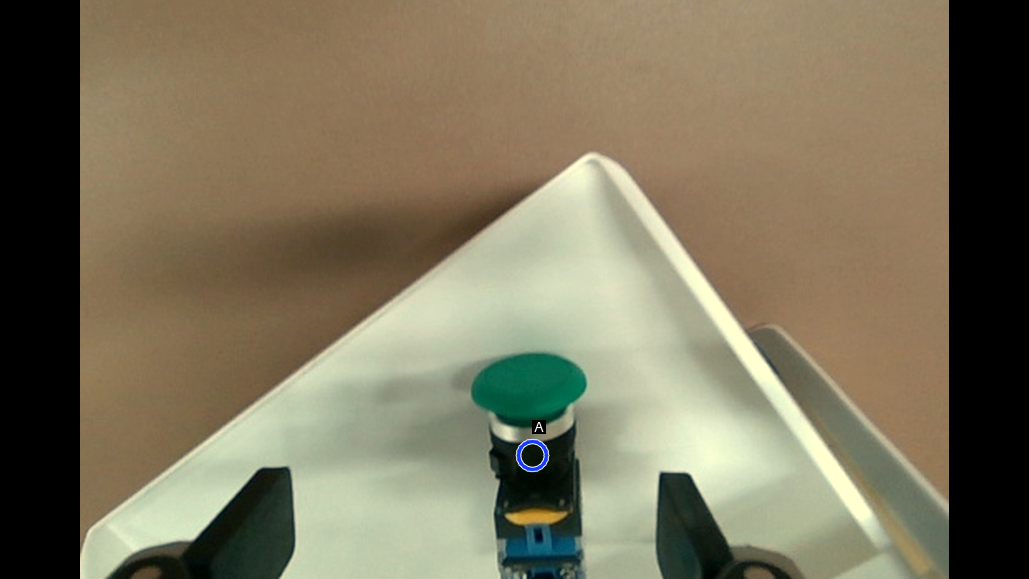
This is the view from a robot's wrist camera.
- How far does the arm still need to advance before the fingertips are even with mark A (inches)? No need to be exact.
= 2
